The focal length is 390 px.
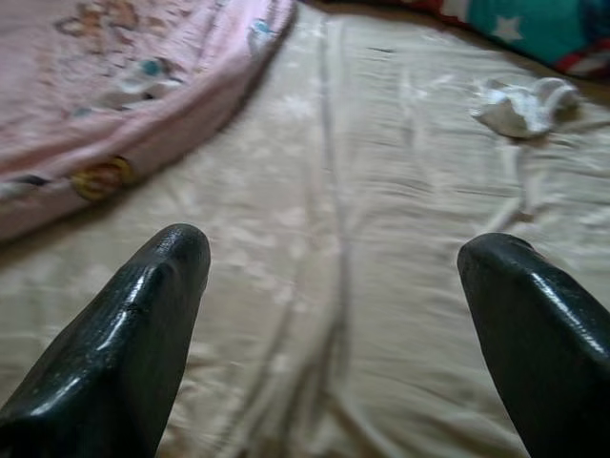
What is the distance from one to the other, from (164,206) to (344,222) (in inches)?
9.30

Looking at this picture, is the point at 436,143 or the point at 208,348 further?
the point at 436,143

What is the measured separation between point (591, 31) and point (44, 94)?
37.98 inches

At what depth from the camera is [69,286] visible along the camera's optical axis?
0.417 metres

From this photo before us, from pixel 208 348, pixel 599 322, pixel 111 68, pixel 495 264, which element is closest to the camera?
pixel 599 322

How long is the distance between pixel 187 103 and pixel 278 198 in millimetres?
207

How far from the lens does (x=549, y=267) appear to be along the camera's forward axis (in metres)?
0.075

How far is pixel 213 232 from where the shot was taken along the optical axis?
0.481 metres

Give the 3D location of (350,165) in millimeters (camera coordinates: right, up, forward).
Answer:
(70, 94, 574)

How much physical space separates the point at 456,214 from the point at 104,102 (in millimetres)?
535

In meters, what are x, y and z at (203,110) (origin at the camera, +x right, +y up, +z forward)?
(-0.154, 0.182, 0.592)

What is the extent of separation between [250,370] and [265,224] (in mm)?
190

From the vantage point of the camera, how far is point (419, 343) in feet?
1.271

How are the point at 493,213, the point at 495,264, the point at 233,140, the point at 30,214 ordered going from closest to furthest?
the point at 495,264 < the point at 30,214 < the point at 493,213 < the point at 233,140

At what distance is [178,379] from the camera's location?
82 millimetres

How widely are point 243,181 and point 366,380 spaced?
313 mm

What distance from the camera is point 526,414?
0.073 meters

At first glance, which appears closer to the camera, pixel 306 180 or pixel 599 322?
pixel 599 322

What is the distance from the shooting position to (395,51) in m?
0.828

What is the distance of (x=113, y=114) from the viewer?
54.1 centimetres

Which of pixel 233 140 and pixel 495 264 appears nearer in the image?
pixel 495 264

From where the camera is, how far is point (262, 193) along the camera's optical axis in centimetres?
53.0

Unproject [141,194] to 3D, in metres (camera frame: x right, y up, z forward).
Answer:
(-0.217, 0.046, 0.516)
